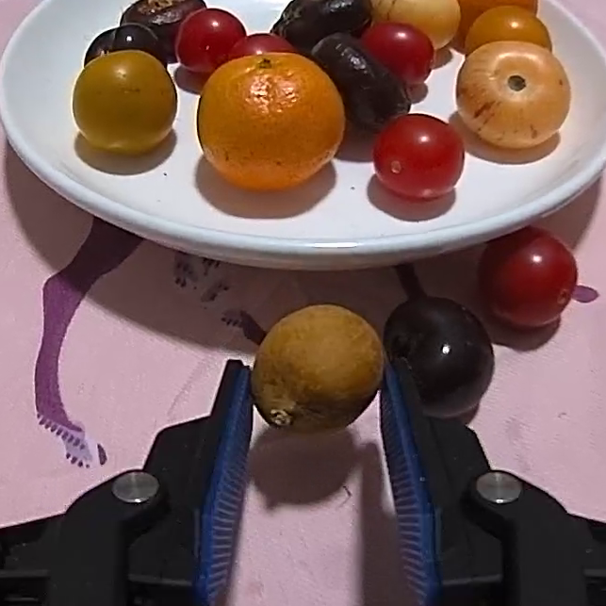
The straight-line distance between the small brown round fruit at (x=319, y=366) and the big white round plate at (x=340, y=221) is 8 centimeters.
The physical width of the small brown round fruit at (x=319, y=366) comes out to 3 centimeters.
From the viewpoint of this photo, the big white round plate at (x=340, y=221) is 19 centimeters away.
